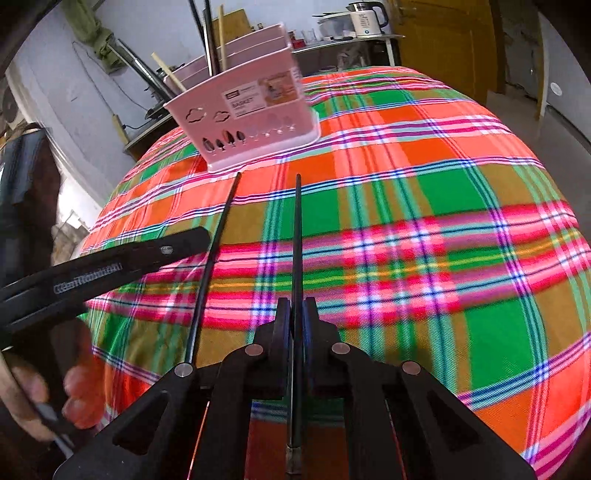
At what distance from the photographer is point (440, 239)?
0.390 ft

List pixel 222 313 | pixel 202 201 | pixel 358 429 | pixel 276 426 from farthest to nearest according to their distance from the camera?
pixel 202 201, pixel 222 313, pixel 276 426, pixel 358 429

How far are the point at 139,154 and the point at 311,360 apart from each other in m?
1.731

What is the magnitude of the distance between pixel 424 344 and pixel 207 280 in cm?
15.1

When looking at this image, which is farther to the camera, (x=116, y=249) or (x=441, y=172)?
(x=441, y=172)

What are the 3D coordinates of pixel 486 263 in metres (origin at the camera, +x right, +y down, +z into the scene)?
(0.116, 0.009, 0.100)

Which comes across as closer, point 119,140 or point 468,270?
point 468,270

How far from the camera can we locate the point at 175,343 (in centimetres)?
14.1

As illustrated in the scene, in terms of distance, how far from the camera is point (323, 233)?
15.4cm

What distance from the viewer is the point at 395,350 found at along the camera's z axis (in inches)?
3.82

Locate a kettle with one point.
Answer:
[365, 18]

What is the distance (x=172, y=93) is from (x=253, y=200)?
171 millimetres

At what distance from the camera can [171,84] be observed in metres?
0.189

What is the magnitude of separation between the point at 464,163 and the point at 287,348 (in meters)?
0.190

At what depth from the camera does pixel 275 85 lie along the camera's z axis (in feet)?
0.575

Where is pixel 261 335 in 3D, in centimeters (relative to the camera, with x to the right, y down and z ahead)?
(-1.3, 3.6, 8.8)

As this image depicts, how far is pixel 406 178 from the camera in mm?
154

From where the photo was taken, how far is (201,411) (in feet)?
0.188
